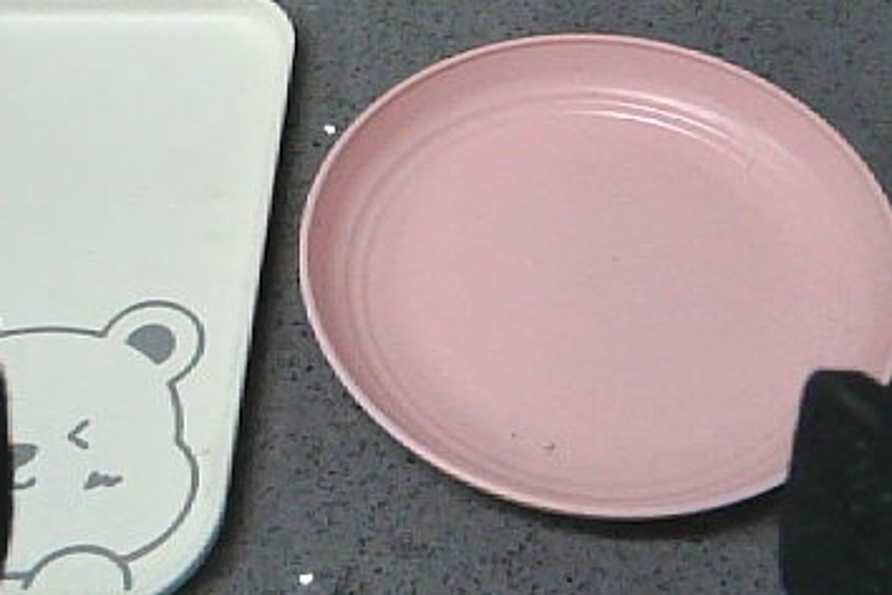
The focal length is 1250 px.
Q: left/right distance from the fingertips to the plate at (588,253)
A) 0.066 meters to the left
B) 0.066 meters to the right
A: B
Q: would 0.14 meters of forward travel leave the gripper short of the plate at (588,253)
A) Yes
B) No
A: A
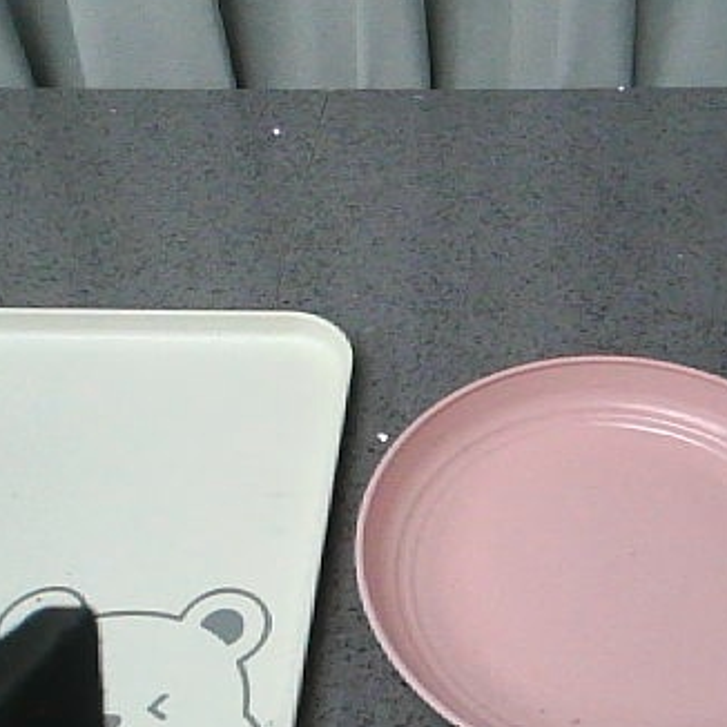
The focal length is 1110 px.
Q: left/right distance from the fingertips to the plate at (601,540)
A) 0.062 meters to the right
B) 0.062 meters to the left
A: A
Q: would 0.12 meters of forward travel leave the gripper short of the plate at (601,540)
A) No
B) Yes
A: B
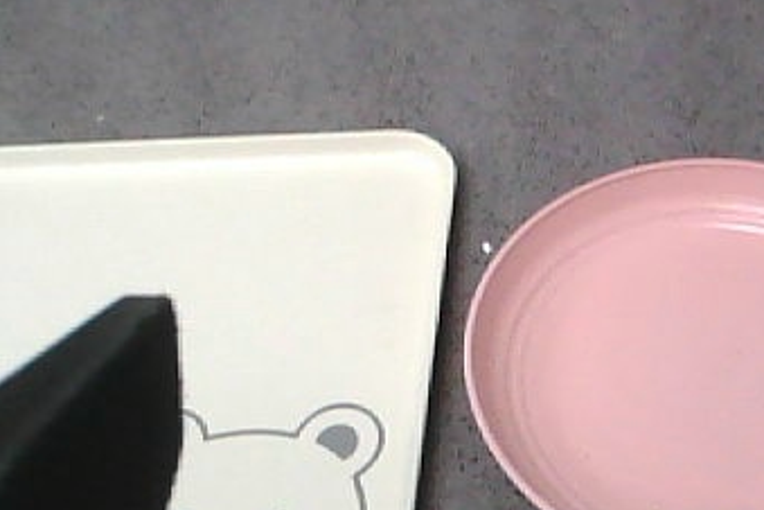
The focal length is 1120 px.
Q: left/right distance from the fingertips to the plate at (677,330)
A) 0.061 meters to the left
B) 0.061 meters to the right
A: B
Q: would 0.1 meters of forward travel leave the gripper short of the plate at (677,330)
A) No
B) Yes
A: B
